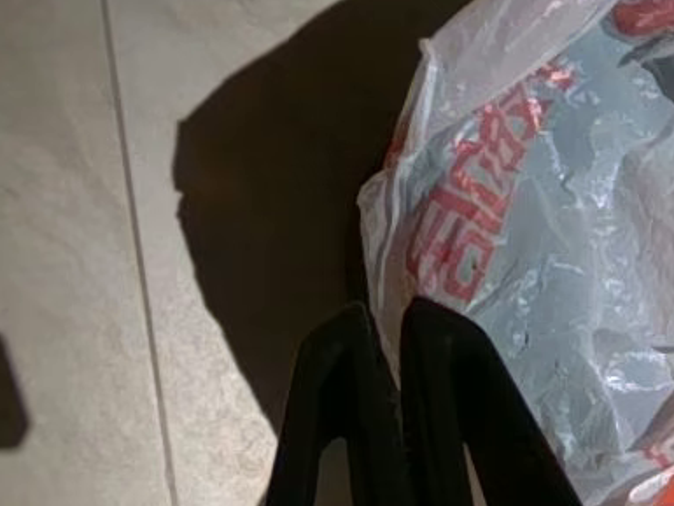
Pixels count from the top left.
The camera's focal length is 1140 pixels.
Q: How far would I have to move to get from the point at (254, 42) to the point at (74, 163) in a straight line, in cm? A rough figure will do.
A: 11
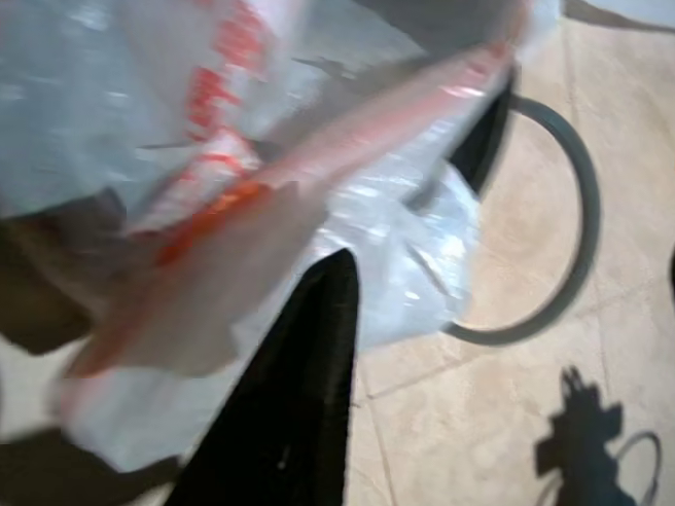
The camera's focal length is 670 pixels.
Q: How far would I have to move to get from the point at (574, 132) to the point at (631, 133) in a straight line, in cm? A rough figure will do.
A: 9
